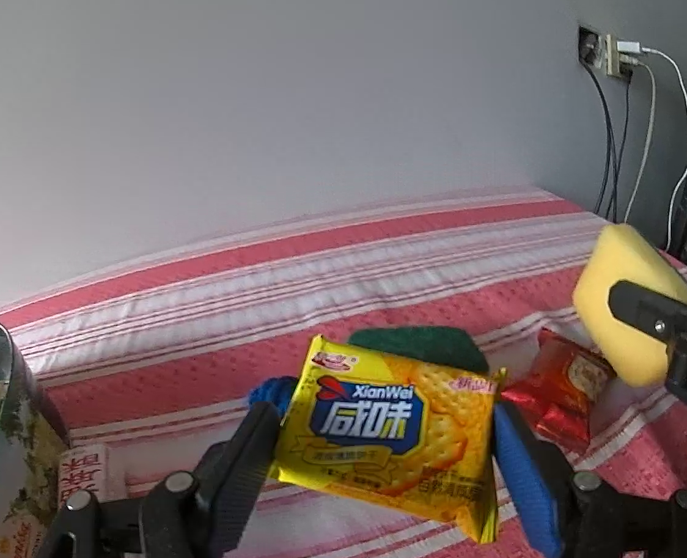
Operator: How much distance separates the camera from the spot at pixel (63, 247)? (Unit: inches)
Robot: Around 13.8 inches.
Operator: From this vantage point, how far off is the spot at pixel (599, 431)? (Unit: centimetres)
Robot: Close to 15.0 centimetres.
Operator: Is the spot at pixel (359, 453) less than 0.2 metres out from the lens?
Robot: yes
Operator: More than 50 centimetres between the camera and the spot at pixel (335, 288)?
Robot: no
